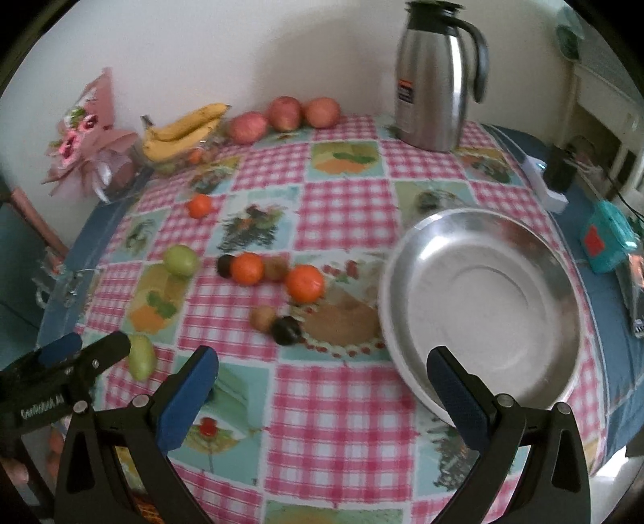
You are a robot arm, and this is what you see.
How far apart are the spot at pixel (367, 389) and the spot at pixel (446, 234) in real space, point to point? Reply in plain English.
Approximately 174 mm.
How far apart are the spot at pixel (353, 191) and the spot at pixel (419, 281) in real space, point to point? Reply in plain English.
Approximately 148 mm.
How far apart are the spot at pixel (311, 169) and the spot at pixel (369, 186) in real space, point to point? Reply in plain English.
Approximately 94 mm.
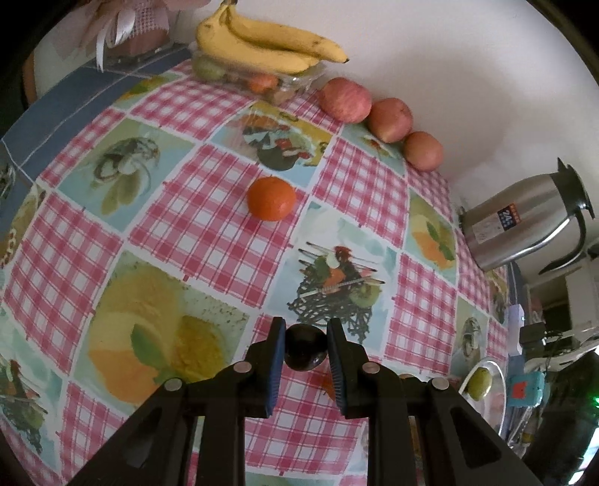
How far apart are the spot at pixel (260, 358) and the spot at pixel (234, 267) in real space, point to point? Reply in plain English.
Approximately 96 mm.
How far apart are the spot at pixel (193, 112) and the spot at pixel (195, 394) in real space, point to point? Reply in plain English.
Approximately 262 mm.
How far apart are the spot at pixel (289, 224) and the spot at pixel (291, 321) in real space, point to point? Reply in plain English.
Approximately 83 mm.
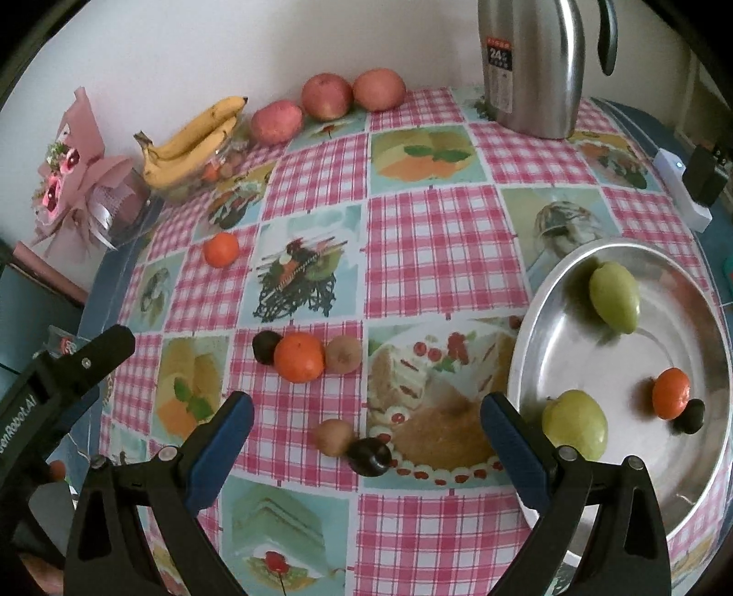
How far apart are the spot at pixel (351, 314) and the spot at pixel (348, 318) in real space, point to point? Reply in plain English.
Approximately 4 mm.
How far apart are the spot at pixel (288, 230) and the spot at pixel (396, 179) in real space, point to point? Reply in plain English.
Approximately 116 mm.
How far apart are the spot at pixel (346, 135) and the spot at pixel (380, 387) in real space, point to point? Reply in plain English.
Approximately 299 mm.
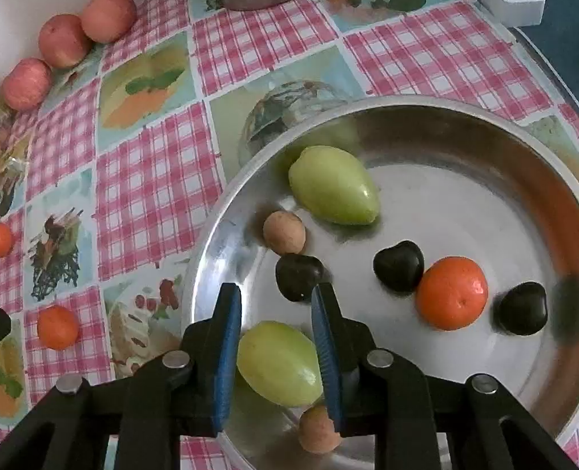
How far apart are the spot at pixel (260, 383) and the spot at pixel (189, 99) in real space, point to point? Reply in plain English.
Approximately 223 mm.
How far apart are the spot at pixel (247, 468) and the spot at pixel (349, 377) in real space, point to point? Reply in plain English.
Approximately 115 mm.
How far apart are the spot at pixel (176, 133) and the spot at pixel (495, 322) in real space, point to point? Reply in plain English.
Approximately 258 mm.
